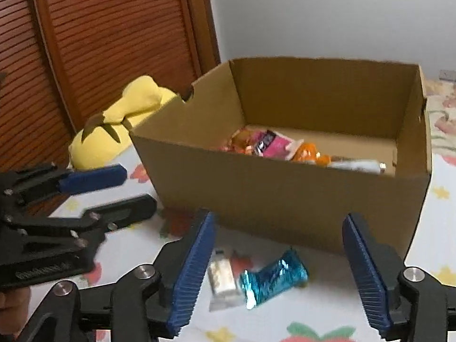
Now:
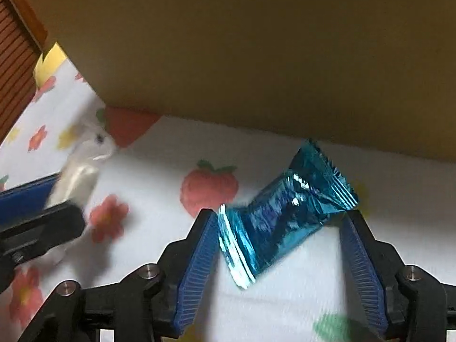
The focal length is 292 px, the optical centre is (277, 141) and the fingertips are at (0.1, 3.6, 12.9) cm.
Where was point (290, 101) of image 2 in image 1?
[281, 226]
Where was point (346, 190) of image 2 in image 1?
[305, 268]
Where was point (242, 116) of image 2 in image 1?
[256, 229]
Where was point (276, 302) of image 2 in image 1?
[267, 316]
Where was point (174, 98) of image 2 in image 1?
[212, 208]
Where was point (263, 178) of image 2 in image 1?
[267, 261]
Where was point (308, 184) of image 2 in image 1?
[288, 266]
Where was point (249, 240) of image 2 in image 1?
[257, 287]
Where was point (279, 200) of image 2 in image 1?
[273, 271]
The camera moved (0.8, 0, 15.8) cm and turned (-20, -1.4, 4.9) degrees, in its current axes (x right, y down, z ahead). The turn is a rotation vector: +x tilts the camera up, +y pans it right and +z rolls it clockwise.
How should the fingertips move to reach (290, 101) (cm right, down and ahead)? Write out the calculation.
Match in image 1: (281, 226)
Lens distortion: too large to triangulate
Depth by eye: about 13.7 cm
Right of the camera = (x - centre x) * depth / focal length = (290 - 277) * 13.7 / 292 = 0.6 cm
Down from the camera = (y - centre y) * depth / focal length = (101 - 141) * 13.7 / 292 = -1.9 cm
Offset = (right, down, depth) - fingertips = (0.6, -1.9, 13.7) - (0.1, 3.6, 12.9) = (0.5, -5.5, 0.8) cm
Between the fingers? no
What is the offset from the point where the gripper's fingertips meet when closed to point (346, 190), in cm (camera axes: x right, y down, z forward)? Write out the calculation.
Match in image 1: (305, 268)
Lens distortion: too large to triangulate
Depth by eye: about 12.2 cm
Right of the camera = (x - centre x) * depth / focal length = (346 - 277) * 12.2 / 292 = 2.9 cm
Down from the camera = (y - centre y) * depth / focal length = (190 - 141) * 12.2 / 292 = 2.0 cm
Offset = (right, down, depth) - fingertips = (2.9, 2.0, 12.2) - (0.1, 3.6, 12.9) = (2.8, -1.6, -0.7) cm
Between the fingers? maybe
